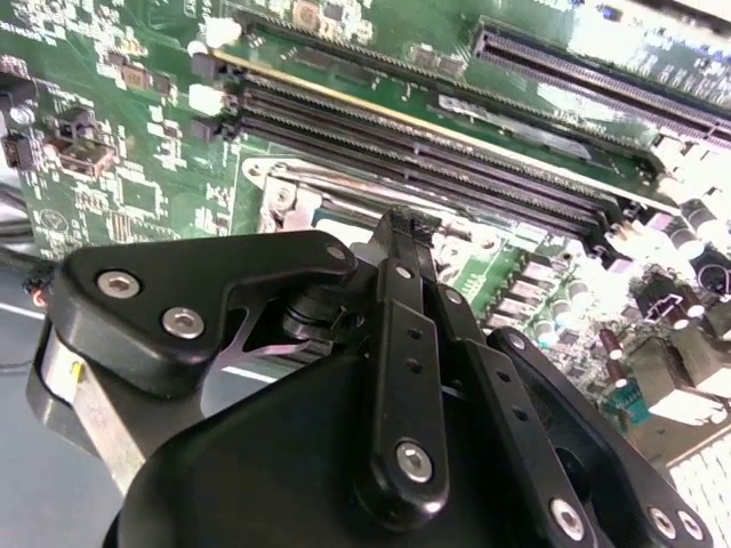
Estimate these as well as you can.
### How far off is the surface at 98,96 from whoever took this picture? No need to be exact.
It's roughly 158 millimetres from the lens.

### How far is the surface at 579,62 from the surface at 498,161? No need to be exact.
Estimated: 38 millimetres.

### Where along the depth axis is the surface at 498,161, counting from the camera? No need to be exact.
Somewhere near 155 millimetres.

